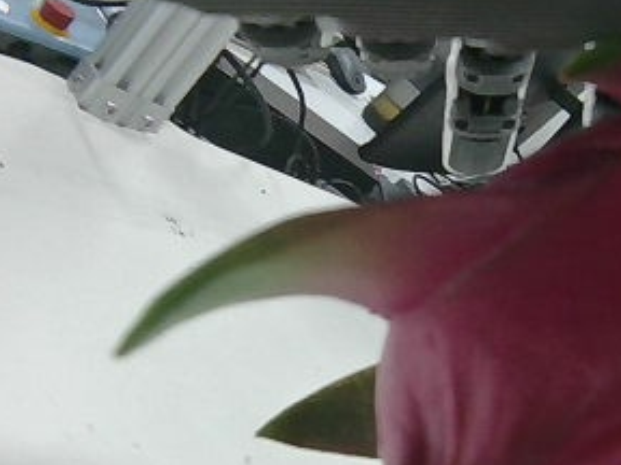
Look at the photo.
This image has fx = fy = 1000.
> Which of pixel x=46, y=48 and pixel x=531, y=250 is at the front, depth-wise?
That's pixel x=531, y=250.
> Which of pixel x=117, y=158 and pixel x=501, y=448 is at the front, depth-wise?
That's pixel x=501, y=448.
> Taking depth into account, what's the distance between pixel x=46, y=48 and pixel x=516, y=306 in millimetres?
They're about 808 mm apart.
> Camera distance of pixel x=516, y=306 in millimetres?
Close to 105 mm.
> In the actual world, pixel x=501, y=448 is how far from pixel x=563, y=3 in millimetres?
Just about 46 mm.
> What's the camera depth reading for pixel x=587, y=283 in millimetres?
Depth: 103 mm.
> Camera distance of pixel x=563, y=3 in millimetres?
Roughly 92 mm.
